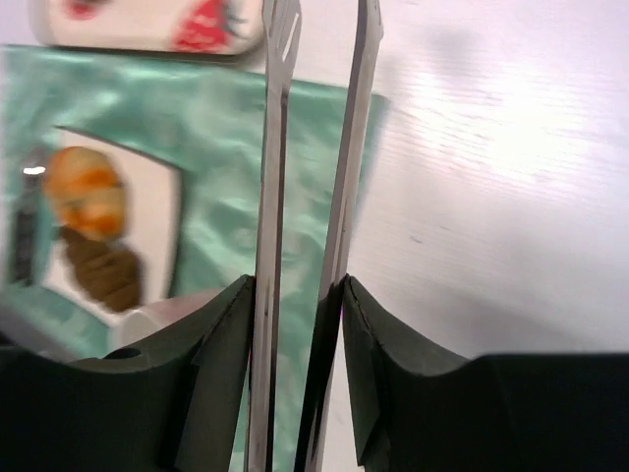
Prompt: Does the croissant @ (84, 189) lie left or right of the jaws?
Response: Left, I think.

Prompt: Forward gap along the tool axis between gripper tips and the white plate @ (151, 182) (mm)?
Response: Something like 214 millimeters.

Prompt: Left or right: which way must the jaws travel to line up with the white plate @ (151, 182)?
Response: Should be left.

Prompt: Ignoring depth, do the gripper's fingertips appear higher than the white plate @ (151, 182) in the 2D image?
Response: No.

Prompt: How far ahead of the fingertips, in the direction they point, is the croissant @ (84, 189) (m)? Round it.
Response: 0.21 meters along the approach axis.

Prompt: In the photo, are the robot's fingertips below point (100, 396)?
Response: No.

